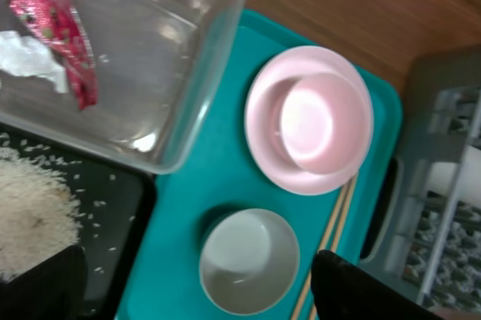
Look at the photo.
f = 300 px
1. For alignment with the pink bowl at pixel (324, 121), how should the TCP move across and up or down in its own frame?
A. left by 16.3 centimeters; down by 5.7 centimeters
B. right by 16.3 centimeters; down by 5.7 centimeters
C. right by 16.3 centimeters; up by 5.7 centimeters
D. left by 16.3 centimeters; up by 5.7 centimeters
B
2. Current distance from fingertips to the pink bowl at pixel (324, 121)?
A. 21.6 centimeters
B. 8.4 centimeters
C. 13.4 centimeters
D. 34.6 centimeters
D
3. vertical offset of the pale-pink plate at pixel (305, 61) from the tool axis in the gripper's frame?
Up by 1.7 centimeters.
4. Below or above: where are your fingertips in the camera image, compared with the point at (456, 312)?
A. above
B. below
A
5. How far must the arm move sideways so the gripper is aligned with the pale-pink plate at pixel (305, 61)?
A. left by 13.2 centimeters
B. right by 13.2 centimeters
B
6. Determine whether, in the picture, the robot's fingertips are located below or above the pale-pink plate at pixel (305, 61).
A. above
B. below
B
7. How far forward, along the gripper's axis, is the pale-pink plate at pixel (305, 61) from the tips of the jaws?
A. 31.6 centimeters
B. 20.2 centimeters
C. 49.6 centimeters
A
